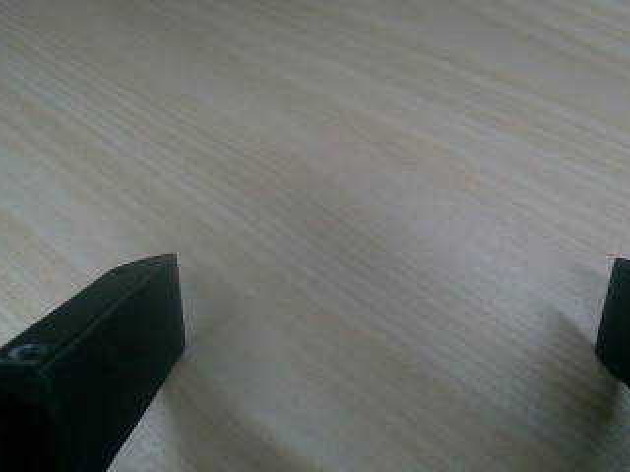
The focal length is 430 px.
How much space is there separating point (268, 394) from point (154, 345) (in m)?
0.031

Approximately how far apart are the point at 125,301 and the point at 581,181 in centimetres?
11.7

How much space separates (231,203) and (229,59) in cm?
5.6

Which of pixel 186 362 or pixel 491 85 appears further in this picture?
pixel 491 85

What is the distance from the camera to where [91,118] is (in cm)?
13.7

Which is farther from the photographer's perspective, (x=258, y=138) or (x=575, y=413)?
(x=258, y=138)

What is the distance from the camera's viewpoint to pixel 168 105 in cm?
13.7

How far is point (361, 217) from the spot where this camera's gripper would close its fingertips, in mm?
13

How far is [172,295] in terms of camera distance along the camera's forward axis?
0.272 ft

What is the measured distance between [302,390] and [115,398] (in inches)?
1.62

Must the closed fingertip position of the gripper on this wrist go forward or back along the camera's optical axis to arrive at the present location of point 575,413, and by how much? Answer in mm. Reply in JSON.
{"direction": "back", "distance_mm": 22}

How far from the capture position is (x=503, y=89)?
5.16 inches

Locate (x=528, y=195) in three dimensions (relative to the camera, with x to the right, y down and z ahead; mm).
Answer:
(59, -11, 114)

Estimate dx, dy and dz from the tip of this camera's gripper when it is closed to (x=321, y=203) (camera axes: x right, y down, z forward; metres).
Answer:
(-0.015, -0.015, 0.006)

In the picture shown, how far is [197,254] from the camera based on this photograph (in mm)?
113

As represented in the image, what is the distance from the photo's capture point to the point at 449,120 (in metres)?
0.127

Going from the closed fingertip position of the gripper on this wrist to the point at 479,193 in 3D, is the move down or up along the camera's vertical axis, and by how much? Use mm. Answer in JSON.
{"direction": "up", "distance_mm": 18}

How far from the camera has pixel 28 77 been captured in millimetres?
147

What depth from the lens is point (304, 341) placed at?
0.101 meters

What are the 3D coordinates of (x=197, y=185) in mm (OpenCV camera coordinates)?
(-33, -14, 123)

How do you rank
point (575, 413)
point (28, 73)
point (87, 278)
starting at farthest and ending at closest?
point (28, 73) → point (87, 278) → point (575, 413)

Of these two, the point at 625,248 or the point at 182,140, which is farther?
the point at 182,140

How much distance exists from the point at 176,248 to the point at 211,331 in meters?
0.025

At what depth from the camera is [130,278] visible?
76 mm

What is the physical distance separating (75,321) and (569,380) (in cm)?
9.8

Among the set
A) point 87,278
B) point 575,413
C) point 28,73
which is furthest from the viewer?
point 28,73

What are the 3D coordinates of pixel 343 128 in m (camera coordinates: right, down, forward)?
(0.009, -0.032, 0.128)
